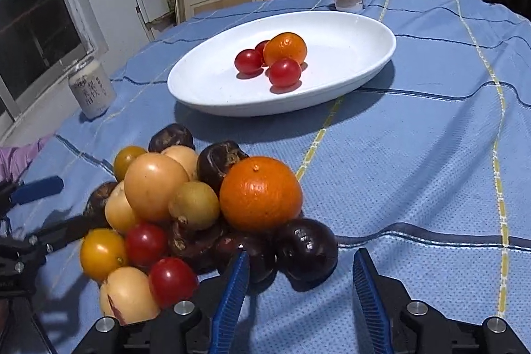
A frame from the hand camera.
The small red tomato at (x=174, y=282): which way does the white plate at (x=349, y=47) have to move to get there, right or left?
Left
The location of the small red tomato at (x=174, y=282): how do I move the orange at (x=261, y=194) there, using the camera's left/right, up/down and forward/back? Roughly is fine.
Left by 2 in; down by 2 in; back by 1 in
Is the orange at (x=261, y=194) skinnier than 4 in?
Yes
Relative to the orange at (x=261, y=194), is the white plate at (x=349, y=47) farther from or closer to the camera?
Farther
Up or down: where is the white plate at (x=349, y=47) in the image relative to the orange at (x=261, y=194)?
Up
